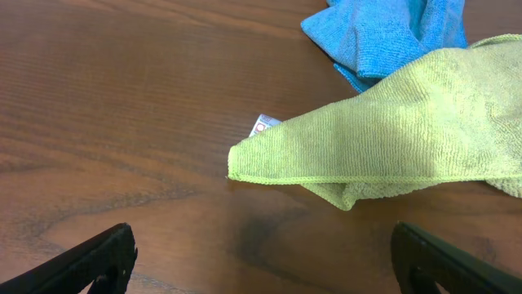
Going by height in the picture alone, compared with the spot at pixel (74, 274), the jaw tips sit higher.
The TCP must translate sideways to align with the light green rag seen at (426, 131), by 11 cm right.
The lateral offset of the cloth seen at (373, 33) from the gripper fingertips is 9 cm right.
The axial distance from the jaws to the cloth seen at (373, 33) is 15 cm.
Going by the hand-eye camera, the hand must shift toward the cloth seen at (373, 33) up.
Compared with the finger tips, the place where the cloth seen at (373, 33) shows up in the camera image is higher.
